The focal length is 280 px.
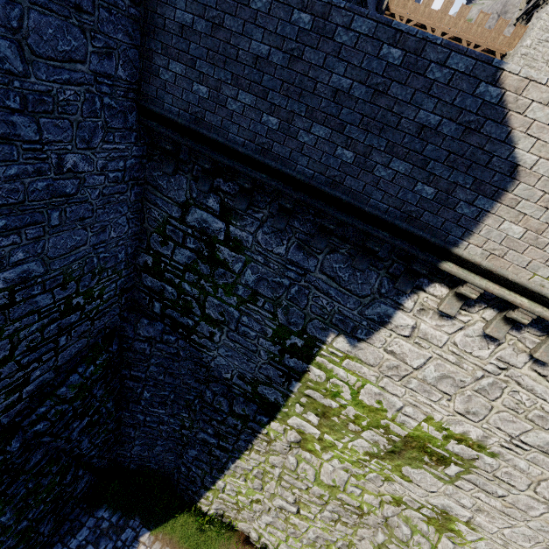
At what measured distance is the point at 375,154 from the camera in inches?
189

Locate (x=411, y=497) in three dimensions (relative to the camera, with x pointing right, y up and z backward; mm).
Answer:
(4275, -6988, -8753)

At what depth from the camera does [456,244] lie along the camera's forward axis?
4.95 m

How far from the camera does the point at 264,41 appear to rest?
467 centimetres

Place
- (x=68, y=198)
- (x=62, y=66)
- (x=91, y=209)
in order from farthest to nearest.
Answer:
(x=91, y=209)
(x=68, y=198)
(x=62, y=66)

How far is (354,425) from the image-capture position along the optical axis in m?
8.30

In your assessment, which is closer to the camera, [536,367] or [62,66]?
[62,66]

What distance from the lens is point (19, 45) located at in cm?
380

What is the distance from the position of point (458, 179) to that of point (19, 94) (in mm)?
6774

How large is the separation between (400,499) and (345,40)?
12119mm

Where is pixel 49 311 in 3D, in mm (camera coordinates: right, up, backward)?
(-5137, -842, -6425)

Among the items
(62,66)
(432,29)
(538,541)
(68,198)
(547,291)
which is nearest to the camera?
(62,66)

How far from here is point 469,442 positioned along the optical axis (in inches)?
283

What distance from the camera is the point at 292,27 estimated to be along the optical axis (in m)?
4.46

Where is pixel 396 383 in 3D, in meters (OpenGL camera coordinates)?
(3.13, -2.79, -7.18)

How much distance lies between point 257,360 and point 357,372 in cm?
292

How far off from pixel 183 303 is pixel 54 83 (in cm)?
574

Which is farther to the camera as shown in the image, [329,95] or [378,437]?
[378,437]

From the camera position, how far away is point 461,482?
7.83 meters

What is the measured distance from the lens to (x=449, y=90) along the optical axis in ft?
13.6

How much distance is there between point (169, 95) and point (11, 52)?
238 centimetres

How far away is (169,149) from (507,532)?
13.7 m

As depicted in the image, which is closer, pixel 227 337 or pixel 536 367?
pixel 536 367
